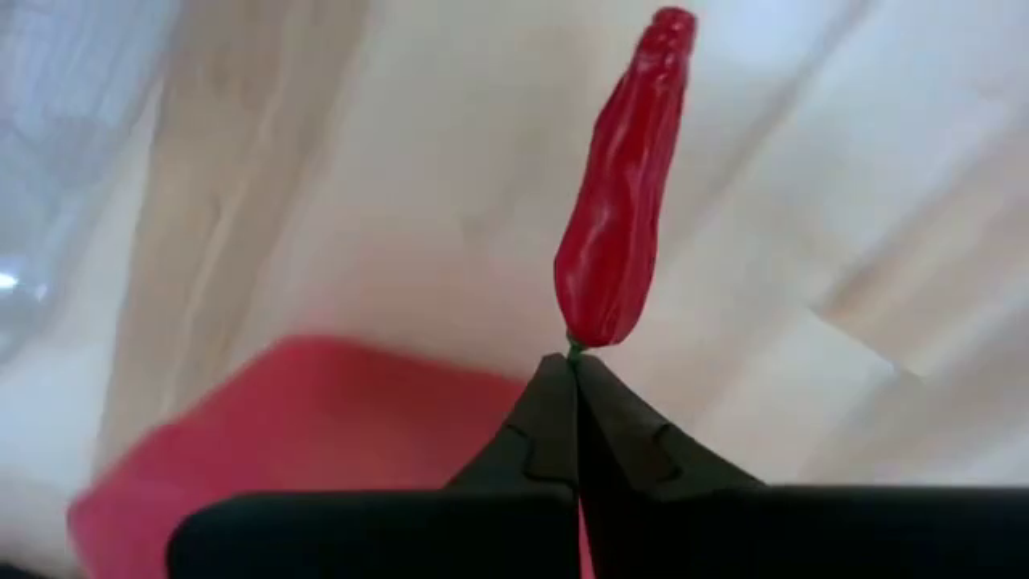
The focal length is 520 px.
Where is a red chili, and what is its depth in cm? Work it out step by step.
Location: (605, 258)
Edges: (585, 171), (663, 184)
Span in the image = √((663 − 585)² + (184 − 171)²) = 79 px
Real span ≈ 1.5 cm
Distance from the camera = focal length × real span ÷ span in the image = 520 × 1.5 ÷ 79 = 9.9 cm
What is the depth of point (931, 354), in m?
0.149
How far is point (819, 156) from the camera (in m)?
0.125
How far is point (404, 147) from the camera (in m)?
0.132
